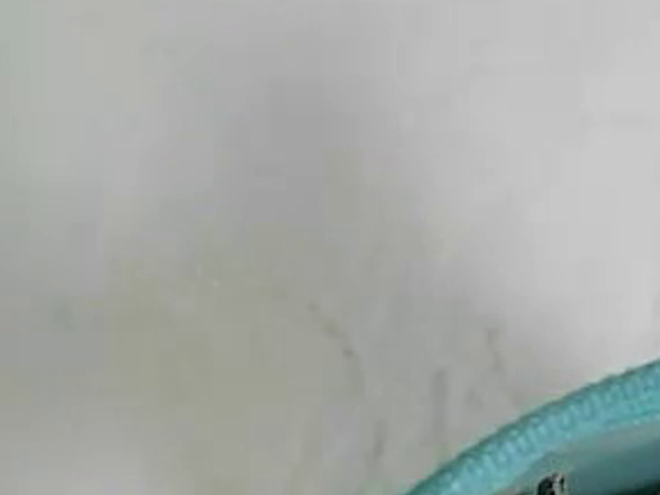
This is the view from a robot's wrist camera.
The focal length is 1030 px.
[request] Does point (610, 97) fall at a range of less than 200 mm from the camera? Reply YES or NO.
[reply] NO
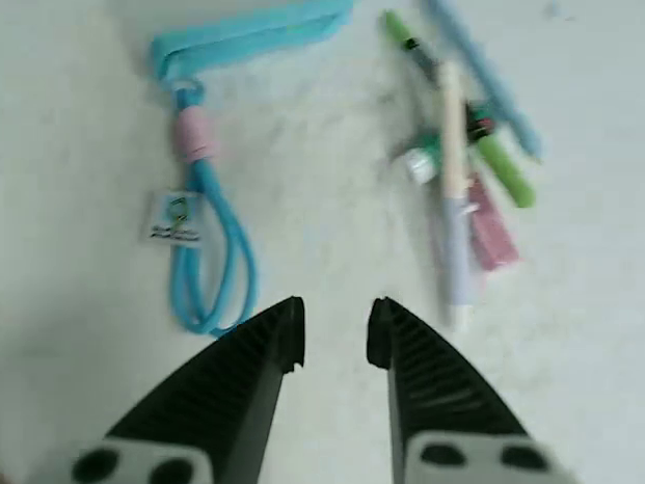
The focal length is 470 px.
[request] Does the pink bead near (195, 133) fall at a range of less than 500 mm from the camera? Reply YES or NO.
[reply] YES
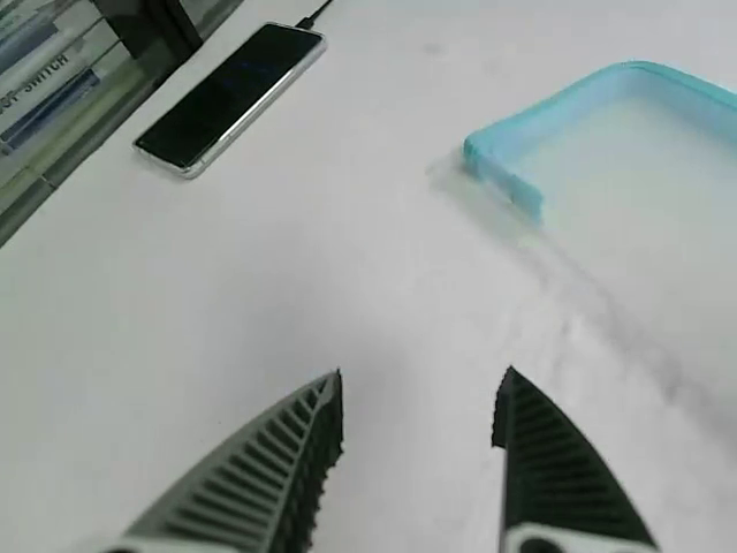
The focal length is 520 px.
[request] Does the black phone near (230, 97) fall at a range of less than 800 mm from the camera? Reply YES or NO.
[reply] YES
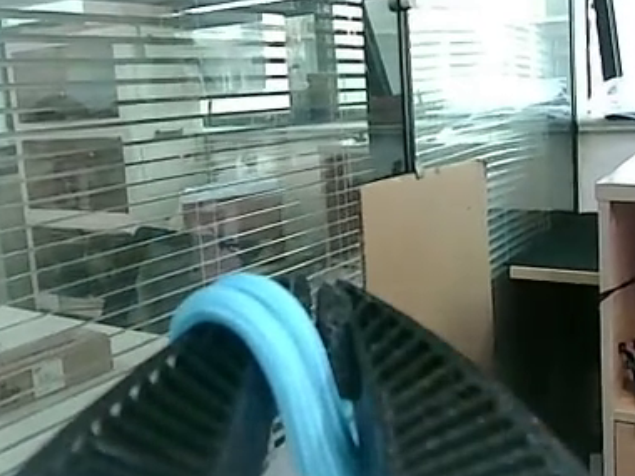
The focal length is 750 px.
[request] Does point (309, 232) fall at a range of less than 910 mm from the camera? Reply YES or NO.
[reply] NO
